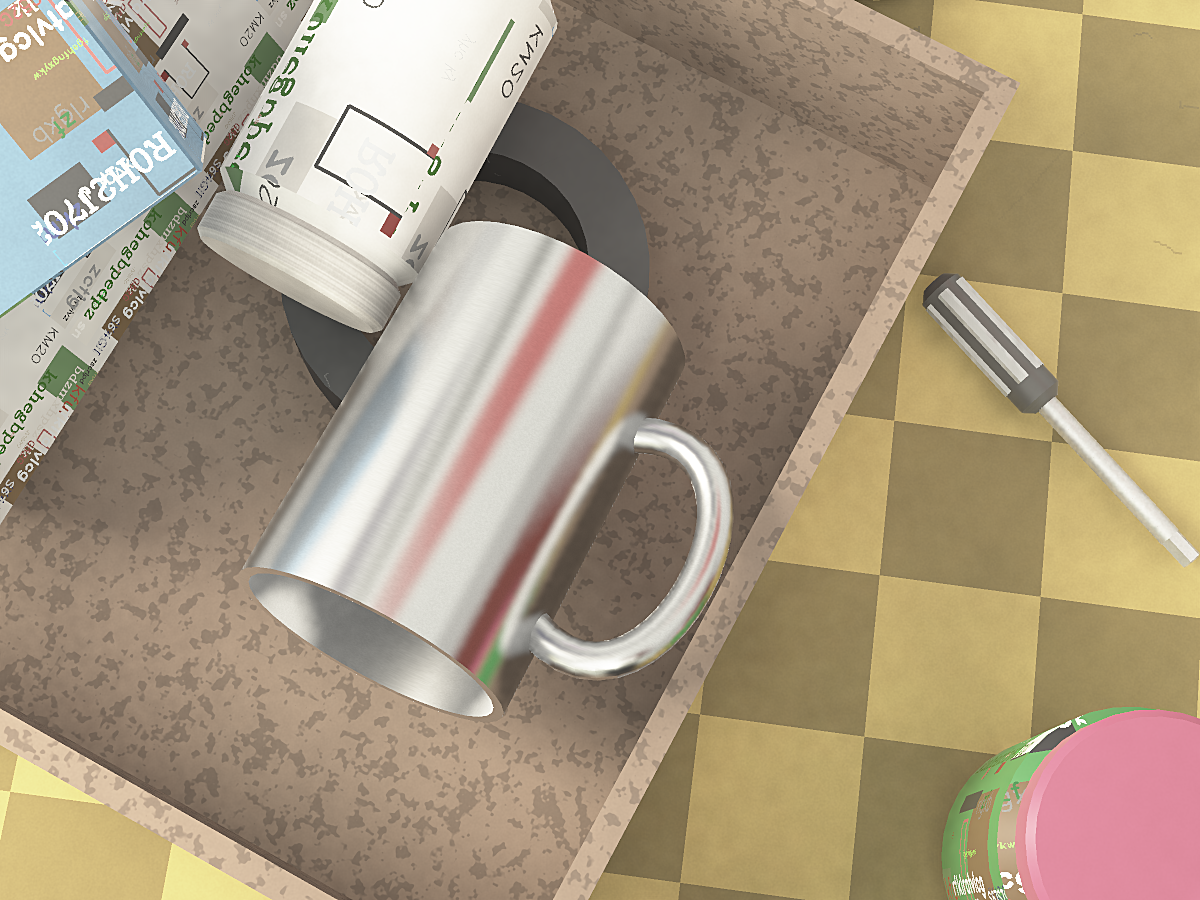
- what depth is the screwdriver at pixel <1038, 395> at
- About 0.586 metres.
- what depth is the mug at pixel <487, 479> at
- About 0.474 metres.
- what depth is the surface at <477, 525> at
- About 0.471 metres.
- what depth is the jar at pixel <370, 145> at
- About 0.517 metres.
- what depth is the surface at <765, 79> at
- About 0.606 metres.
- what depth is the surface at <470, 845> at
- About 0.557 metres.
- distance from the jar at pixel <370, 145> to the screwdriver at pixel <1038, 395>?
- About 0.221 metres.
